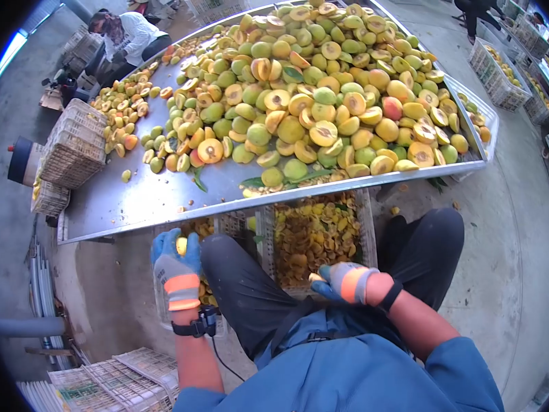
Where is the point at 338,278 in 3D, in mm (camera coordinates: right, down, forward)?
(124, 140, 380)

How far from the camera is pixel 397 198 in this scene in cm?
83.2

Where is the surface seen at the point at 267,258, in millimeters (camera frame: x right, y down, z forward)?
(-25, 176, 691)

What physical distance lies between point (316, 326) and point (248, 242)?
58.0 centimetres

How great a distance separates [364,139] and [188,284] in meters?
0.50

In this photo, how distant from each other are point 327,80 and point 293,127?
20.4 centimetres

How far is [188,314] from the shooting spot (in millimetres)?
329

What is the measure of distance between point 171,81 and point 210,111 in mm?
559

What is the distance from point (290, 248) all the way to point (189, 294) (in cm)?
45.8

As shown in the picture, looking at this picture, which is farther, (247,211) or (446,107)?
(247,211)

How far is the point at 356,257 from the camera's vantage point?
727mm

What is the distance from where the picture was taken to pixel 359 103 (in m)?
0.45

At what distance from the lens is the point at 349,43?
509 millimetres

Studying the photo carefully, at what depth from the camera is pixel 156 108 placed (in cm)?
83.2

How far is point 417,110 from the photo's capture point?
0.41 metres

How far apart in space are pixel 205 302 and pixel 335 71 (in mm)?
1115

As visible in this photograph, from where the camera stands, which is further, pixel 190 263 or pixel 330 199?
pixel 330 199

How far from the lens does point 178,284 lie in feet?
1.16

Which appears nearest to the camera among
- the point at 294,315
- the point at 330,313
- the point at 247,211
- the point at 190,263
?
the point at 190,263

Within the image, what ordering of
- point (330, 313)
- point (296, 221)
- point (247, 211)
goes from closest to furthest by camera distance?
point (330, 313)
point (296, 221)
point (247, 211)

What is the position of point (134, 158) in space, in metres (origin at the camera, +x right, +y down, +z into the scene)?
(-0.635, -0.217, 0.785)

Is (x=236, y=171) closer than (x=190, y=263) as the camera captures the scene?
No

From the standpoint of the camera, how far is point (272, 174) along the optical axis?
535 millimetres
